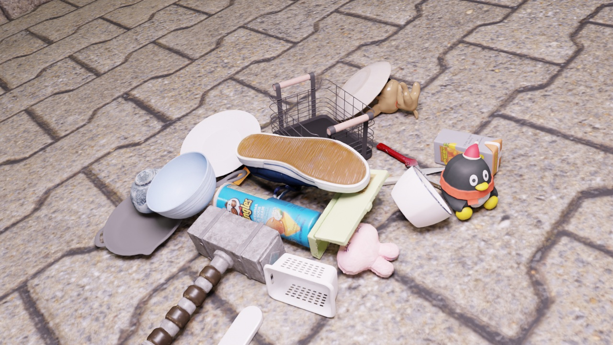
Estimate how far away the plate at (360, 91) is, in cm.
109.4
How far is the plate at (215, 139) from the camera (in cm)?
106.0
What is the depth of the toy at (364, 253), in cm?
78.9
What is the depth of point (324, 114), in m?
0.932
